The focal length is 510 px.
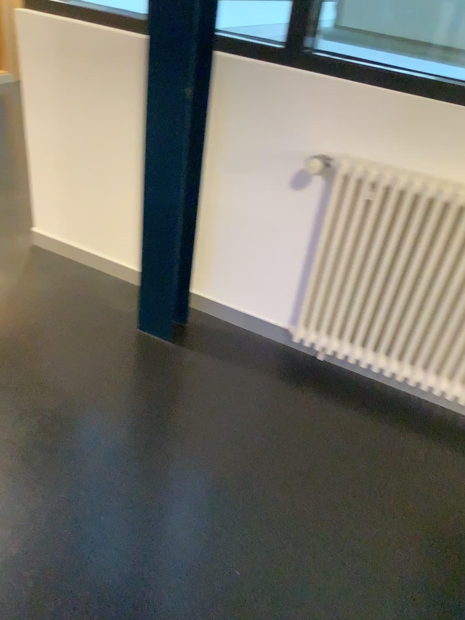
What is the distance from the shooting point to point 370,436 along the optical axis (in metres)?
1.83

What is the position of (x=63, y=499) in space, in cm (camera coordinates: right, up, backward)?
(-48, -56, -146)

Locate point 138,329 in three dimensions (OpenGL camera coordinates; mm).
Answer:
(-388, -108, -2131)

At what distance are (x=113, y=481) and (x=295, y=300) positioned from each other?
100cm

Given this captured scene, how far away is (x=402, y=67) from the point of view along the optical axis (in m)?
1.64

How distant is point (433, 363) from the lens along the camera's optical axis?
1.86 m

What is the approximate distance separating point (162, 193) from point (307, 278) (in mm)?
640

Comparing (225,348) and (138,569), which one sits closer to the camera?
(138,569)

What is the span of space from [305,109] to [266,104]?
142 mm

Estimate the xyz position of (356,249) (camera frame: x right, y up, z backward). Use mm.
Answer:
(438, 190, -1812)

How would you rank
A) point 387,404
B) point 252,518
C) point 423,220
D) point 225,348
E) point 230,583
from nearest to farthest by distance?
point 230,583 < point 252,518 < point 423,220 < point 387,404 < point 225,348

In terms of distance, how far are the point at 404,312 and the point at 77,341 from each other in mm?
1245

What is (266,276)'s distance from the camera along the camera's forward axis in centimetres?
212

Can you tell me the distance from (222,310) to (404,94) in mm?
1143

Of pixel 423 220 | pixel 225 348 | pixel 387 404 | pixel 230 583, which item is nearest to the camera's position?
pixel 230 583

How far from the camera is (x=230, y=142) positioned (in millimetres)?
1914

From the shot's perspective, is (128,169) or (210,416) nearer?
(210,416)

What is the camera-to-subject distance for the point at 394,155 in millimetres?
1665

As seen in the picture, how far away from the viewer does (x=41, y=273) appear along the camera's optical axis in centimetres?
242

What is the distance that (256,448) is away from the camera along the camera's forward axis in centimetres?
172

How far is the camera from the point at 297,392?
6.50 feet

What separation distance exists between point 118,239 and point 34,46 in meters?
0.86

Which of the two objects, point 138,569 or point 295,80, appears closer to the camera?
point 138,569
